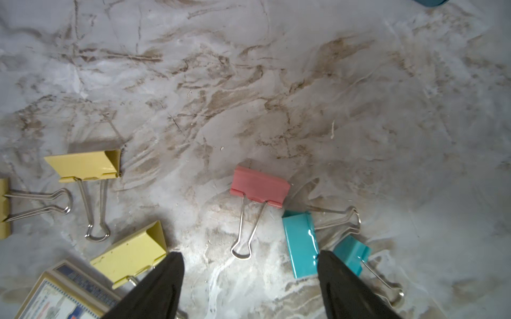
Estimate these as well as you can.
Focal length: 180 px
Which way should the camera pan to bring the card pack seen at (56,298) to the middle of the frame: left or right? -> left
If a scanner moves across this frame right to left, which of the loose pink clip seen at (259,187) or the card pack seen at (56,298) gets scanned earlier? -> the loose pink clip
